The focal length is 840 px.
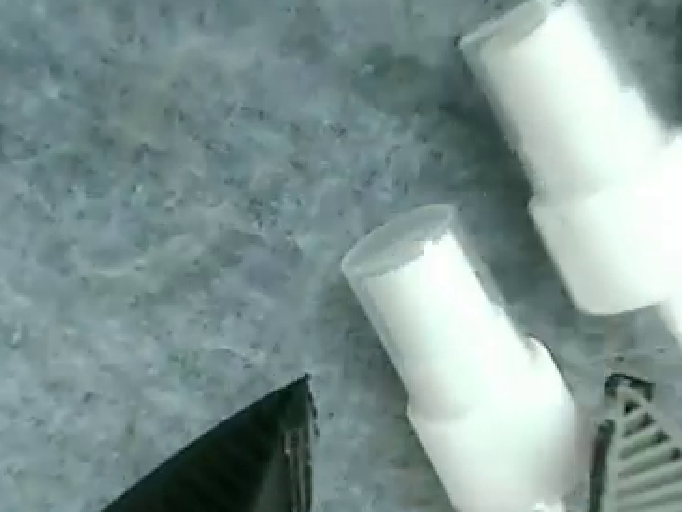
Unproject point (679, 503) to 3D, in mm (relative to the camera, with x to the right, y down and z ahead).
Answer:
(39, 29, 98)

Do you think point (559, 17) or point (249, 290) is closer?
point (559, 17)

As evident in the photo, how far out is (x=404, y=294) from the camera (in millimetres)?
112

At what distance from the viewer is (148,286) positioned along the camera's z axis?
0.409 feet

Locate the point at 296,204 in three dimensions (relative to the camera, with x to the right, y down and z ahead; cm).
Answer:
(-0.7, -0.7, 12.3)

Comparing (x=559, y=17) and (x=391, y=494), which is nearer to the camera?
(x=559, y=17)

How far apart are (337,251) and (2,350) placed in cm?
5.2

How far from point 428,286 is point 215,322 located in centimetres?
3.4

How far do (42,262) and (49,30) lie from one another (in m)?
0.03

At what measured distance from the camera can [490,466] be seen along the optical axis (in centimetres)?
11.5

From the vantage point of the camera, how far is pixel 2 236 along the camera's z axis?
122 millimetres

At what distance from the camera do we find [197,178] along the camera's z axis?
12.2cm

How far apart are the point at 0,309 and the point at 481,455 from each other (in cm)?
7.3

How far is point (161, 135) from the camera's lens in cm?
12.0

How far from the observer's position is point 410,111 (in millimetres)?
121

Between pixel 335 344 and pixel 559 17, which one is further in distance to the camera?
pixel 335 344

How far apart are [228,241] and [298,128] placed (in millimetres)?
19

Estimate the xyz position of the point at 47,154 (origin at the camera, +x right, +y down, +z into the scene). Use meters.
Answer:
(-0.042, -0.014, 0.120)

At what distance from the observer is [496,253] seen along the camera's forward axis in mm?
126

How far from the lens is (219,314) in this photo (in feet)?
0.41

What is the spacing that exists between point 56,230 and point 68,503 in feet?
0.14
